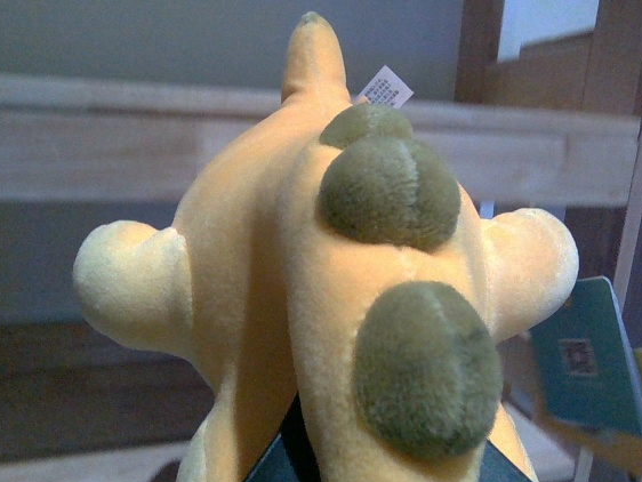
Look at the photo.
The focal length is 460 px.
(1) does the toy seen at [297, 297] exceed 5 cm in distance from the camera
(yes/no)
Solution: yes
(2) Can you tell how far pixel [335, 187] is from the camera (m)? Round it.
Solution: roughly 0.07 m
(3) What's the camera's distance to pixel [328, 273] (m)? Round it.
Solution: roughly 0.07 m
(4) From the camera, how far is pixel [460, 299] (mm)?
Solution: roughly 62 mm
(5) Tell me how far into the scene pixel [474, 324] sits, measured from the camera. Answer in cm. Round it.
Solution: roughly 6 cm
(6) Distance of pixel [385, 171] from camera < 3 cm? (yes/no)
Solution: no
